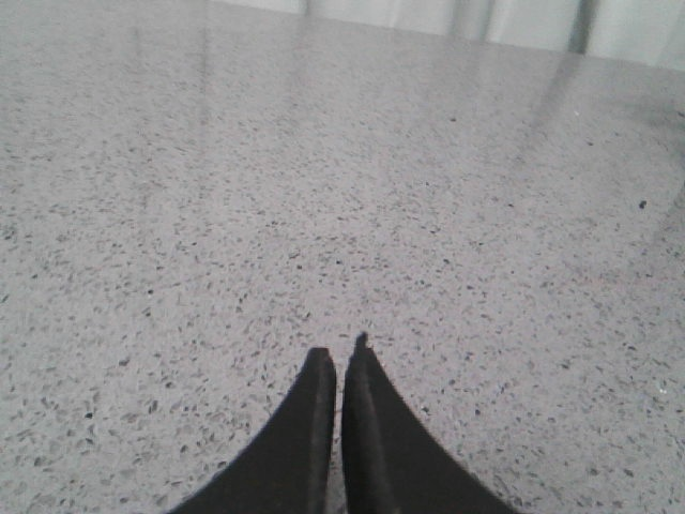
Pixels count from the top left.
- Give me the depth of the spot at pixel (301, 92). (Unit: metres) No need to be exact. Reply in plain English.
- The estimated depth of the spot at pixel (301, 92) from the camera is 0.38 metres.
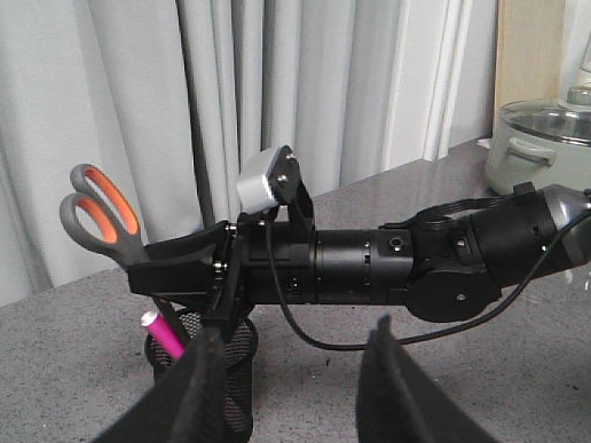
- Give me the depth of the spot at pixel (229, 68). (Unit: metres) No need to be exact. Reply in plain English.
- The estimated depth of the spot at pixel (229, 68) from the camera is 0.74 metres.
